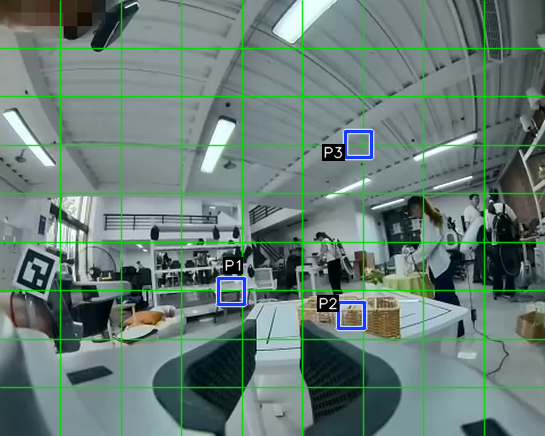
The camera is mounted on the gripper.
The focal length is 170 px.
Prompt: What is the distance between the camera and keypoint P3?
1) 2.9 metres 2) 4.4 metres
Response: 1

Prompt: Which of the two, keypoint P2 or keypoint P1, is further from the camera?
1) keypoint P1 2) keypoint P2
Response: 1

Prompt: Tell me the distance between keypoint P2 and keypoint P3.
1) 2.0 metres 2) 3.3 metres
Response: 2

